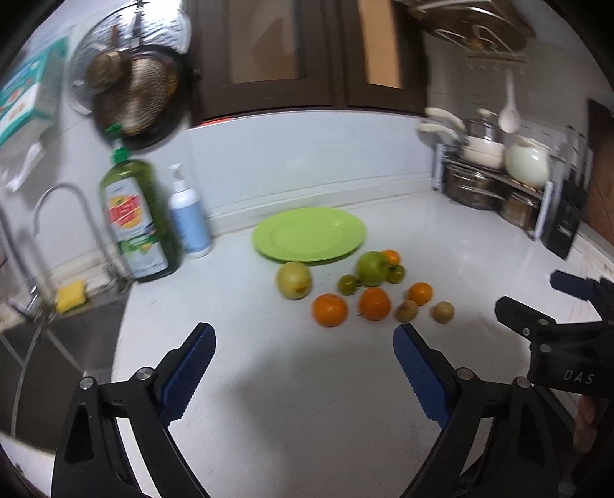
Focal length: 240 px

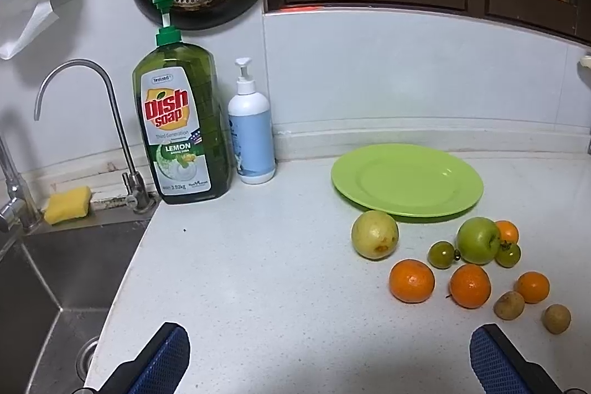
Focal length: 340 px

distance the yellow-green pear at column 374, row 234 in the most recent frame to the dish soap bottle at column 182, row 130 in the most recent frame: 28 centimeters
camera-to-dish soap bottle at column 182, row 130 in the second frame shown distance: 40 centimeters
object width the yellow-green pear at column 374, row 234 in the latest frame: 5 centimeters
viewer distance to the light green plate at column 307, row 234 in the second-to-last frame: 47 centimeters
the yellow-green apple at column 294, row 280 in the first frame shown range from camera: 30 centimeters
